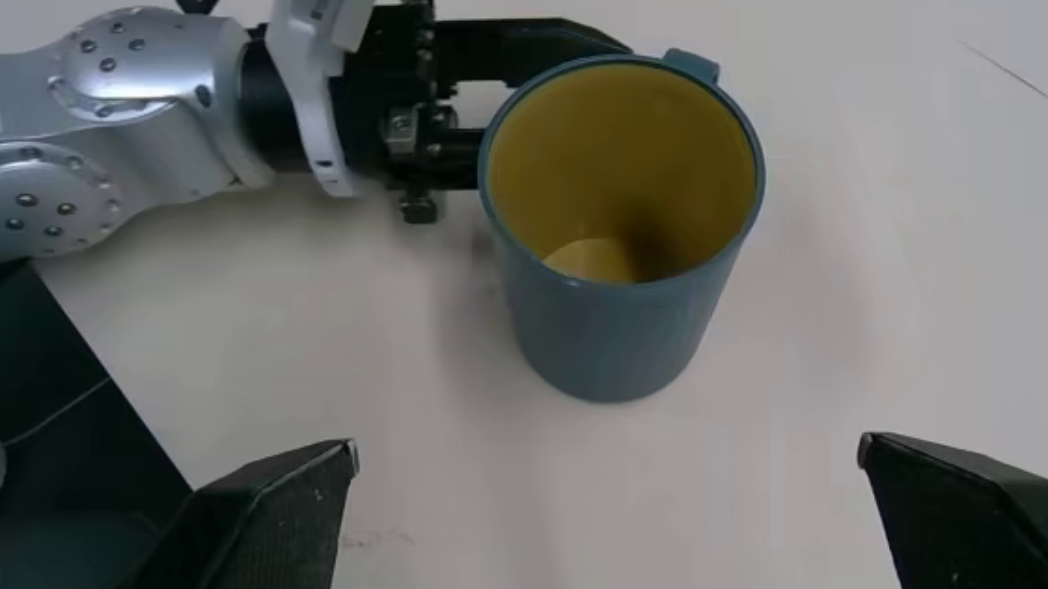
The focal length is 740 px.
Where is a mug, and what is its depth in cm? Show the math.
Position in the image: (621, 164)
Endpoints: (594, 58), (670, 381)
Size in the image = sqrt((670 - 594)^2 + (381 - 58)^2) = 332 px
Actual size: about 10.8 cm
Depth = focal length * actual size / size in the image = 740 * 10.8 / 332 = 24.1 cm
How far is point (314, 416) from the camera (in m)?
0.27
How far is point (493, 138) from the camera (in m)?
0.20
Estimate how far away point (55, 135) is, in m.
0.23
